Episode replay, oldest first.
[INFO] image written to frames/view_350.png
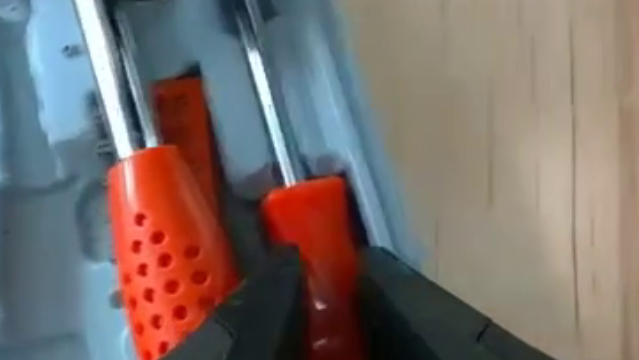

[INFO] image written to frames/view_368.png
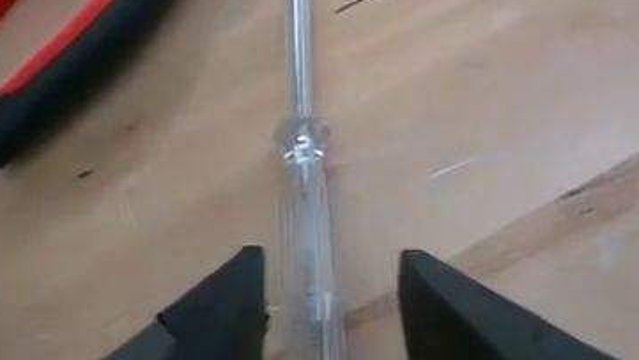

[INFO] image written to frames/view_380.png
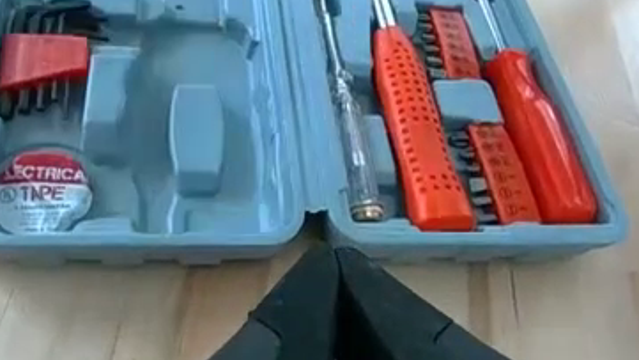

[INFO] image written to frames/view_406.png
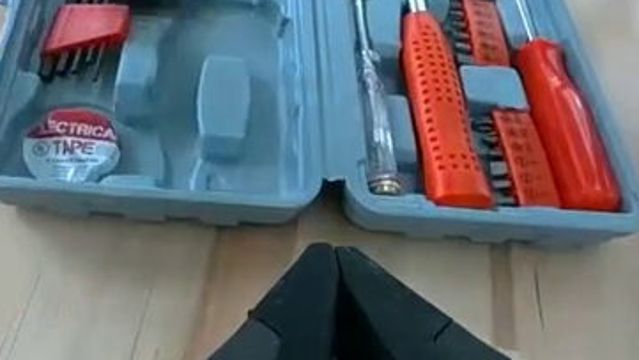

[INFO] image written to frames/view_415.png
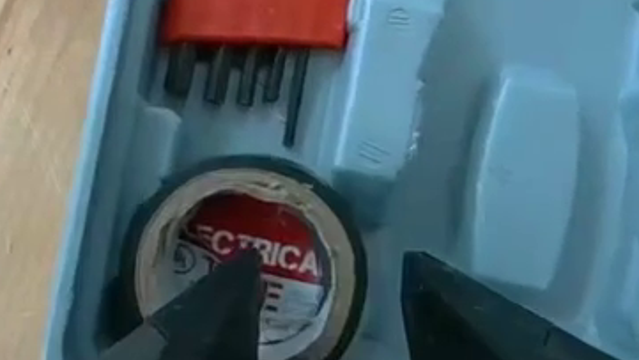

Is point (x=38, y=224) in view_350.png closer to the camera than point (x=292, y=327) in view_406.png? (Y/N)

N

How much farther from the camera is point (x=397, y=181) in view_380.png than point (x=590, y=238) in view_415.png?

9.0 cm

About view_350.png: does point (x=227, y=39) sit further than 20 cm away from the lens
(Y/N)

N

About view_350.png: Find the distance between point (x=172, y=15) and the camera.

Approx. 12.1 cm

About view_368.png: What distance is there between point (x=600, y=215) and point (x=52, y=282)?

Approx. 13.4 cm

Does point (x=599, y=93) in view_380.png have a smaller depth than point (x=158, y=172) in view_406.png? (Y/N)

N

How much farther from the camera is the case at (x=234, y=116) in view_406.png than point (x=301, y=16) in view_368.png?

6.5 cm

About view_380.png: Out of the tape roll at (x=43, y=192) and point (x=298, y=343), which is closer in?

Point (x=298, y=343)

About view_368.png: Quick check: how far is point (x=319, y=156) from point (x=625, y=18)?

Approx. 8.4 cm

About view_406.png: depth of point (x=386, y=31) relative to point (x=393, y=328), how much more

Approx. 18.0 cm

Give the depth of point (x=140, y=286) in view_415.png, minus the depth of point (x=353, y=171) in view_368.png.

-4.7 cm

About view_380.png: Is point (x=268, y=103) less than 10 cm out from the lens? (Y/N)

N

